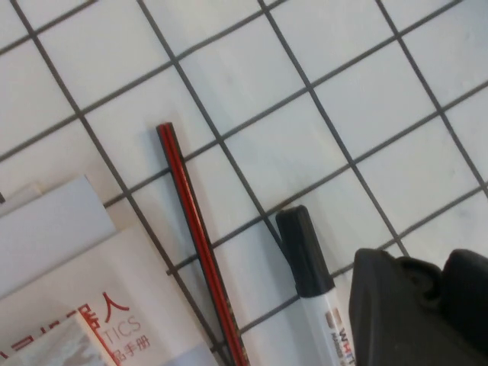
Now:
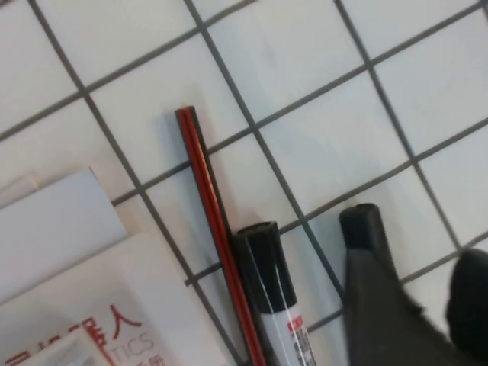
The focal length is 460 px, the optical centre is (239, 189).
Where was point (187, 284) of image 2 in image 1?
[168, 273]
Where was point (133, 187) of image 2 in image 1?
[121, 192]
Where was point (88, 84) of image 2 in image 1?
[83, 107]
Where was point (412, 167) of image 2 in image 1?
[350, 169]
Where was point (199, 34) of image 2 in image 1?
[172, 66]
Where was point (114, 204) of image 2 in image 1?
[106, 206]
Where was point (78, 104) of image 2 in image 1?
[75, 124]
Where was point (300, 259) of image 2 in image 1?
[263, 249]
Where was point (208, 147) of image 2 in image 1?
[184, 156]
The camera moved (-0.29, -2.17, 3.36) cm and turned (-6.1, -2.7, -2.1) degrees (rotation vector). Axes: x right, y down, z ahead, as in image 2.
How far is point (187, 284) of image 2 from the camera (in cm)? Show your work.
Match in image 1: (168, 273)
Lens distortion: small
With the camera's turn undone = (168, 273) rotated by (6.1, 2.7, 2.1) degrees = (189, 221)
Disparity in y = 221 - 284 = -63 px
Pixels from centre = 221 - 189 = 32 px
Depth = (focal length * move down - pixels from centre * move ahead) / disparity = (460 * (-2.17) - 32 * 3.36) / (-63) = (-998.2 - 107.52) / (-63) = -1105.72 / (-63) = 17.6 cm
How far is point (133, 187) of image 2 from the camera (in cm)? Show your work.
Match in image 1: (121, 192)
Lens distortion: small
With the camera's turn undone = (121, 192) rotated by (6.1, 2.7, 2.1) degrees = (144, 139)
Disparity in y = 139 - 187 = -48 px
Pixels from centre = 139 - 189 = -50 px
Depth = (focal length * move down - pixels from centre * move ahead) / disparity = (460 * (-2.17) - (-50) * 3.36) / (-48) = (-998.2 - (-168)) / (-48) = -830.2 / (-48) = 17.3 cm
